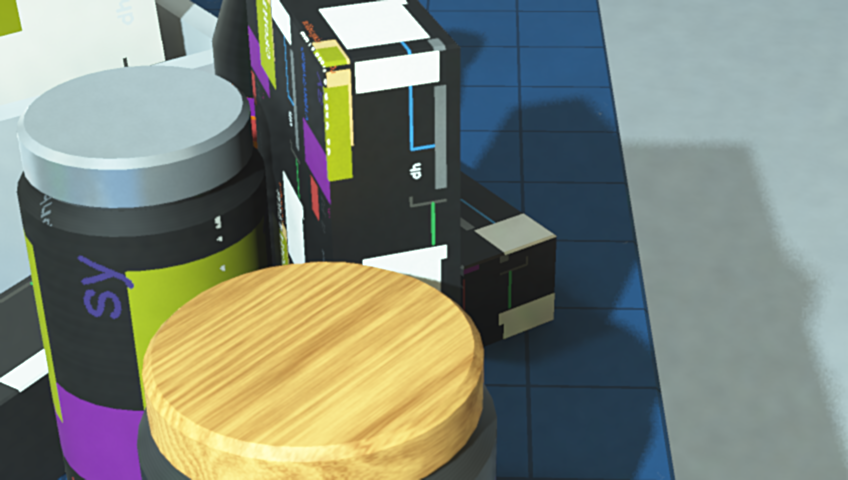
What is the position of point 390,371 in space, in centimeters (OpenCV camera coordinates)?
(-0.7, 2.7, 29.9)

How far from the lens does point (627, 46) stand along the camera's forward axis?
8.327 feet

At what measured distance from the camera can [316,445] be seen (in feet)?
0.913

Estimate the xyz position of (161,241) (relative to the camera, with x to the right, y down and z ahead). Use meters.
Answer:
(-0.068, 0.000, 0.376)

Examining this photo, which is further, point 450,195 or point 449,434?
point 450,195

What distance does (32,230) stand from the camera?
0.387m

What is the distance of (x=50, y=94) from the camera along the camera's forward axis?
40.1 centimetres

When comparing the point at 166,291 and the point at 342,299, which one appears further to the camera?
the point at 166,291

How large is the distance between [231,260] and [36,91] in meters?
0.232

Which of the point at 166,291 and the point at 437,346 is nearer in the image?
the point at 437,346

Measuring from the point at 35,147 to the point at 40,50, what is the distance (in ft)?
0.726

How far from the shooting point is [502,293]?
21.25 inches

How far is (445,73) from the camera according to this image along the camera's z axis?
1.104ft

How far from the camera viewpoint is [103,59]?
0.601 meters

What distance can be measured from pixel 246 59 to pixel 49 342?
156 millimetres

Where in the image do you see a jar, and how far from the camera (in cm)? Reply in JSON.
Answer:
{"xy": [130, 234], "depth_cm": 37.3}

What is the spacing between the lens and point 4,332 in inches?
19.06

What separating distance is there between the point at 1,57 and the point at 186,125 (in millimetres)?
222
